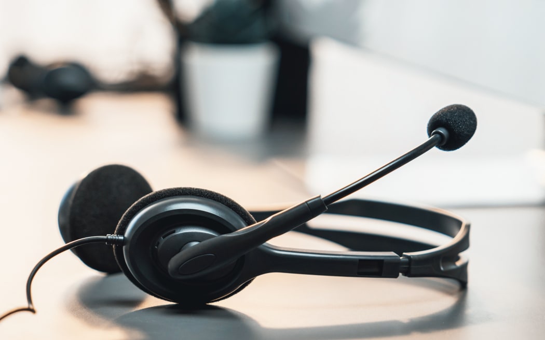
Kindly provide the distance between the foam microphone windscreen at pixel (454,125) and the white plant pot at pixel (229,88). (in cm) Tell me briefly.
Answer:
~60.8 centimetres
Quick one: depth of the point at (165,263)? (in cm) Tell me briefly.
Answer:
Roughly 39.1 centimetres from the viewpoint.
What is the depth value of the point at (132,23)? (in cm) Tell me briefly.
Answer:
It's about 140.3 centimetres away.
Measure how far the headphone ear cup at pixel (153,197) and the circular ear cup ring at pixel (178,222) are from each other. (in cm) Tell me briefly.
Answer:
Just about 1.6 centimetres.
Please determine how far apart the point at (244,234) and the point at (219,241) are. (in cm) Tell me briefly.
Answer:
About 1.1 centimetres.
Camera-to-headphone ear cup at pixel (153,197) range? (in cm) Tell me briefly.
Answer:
39.5 centimetres or so.
